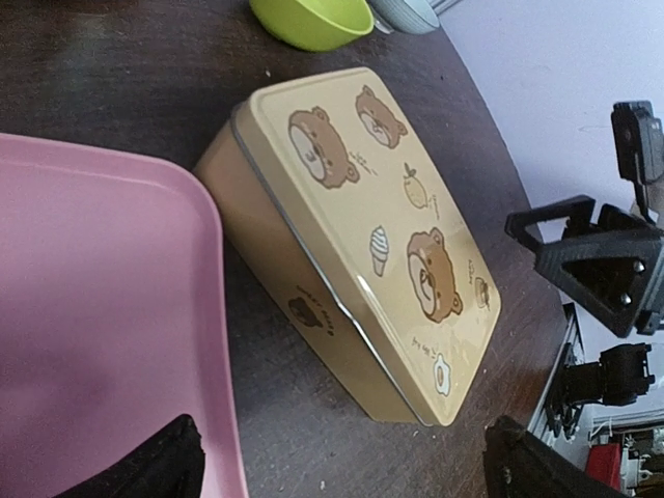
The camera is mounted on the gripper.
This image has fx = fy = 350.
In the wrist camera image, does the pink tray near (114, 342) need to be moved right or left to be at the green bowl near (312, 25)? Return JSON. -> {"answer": "right"}
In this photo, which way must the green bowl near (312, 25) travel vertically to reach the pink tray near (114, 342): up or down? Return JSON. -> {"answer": "down"}
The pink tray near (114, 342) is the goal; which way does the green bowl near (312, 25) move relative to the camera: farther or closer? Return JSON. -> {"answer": "closer"}
